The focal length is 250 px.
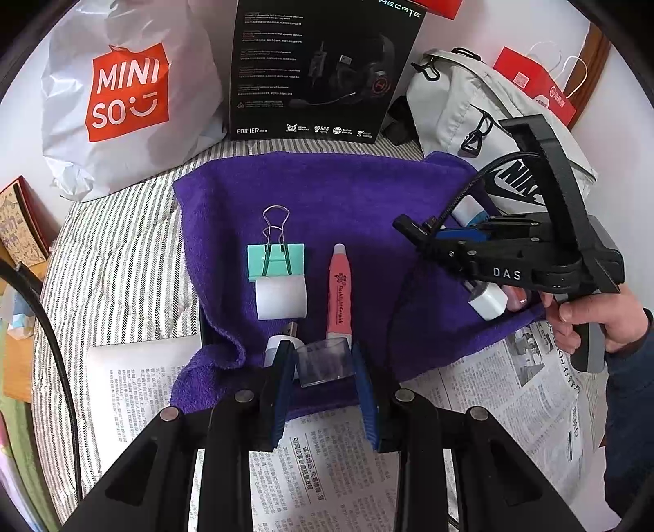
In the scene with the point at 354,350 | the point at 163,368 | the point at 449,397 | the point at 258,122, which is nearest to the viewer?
the point at 354,350

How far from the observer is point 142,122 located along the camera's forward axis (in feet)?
0.475

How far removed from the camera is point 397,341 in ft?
0.586

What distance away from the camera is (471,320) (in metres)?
0.200

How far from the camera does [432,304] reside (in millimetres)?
201

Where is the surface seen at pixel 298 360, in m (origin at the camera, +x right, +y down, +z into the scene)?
(-0.012, 0.036, 0.115)

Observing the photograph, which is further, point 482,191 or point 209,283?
point 482,191

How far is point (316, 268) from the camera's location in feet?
0.644

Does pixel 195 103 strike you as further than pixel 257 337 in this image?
Yes

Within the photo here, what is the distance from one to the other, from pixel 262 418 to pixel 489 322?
8.71 inches

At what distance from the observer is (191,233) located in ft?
0.517

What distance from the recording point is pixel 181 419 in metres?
0.064

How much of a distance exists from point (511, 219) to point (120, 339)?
13.74 inches

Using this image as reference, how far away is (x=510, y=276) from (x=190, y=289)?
225 mm

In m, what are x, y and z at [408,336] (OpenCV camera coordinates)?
(0.066, 0.040, 0.182)

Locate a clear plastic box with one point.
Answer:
(324,363)

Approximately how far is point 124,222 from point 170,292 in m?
0.108

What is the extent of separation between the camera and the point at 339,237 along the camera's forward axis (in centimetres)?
21.6
